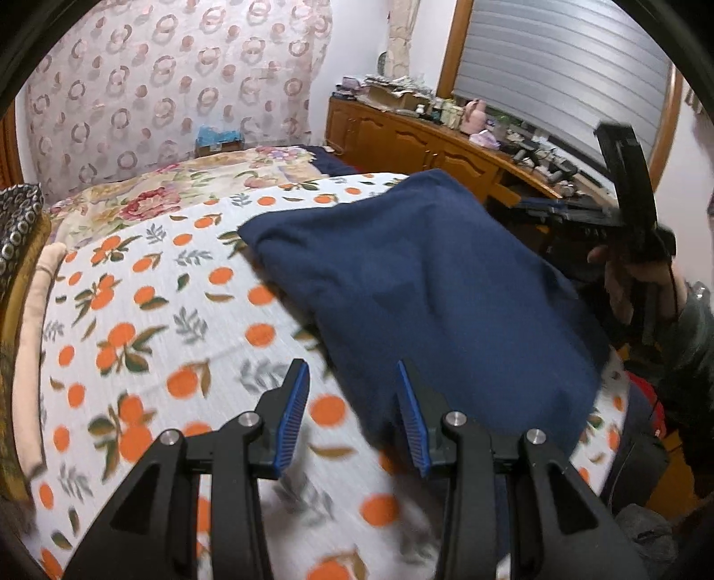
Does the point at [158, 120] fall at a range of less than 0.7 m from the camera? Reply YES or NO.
NO.
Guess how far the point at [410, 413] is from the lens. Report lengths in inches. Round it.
3
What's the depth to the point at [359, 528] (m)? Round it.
0.10
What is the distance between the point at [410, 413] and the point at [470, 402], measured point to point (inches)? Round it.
2
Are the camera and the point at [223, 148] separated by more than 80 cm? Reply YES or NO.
YES.
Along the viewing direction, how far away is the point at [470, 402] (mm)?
123
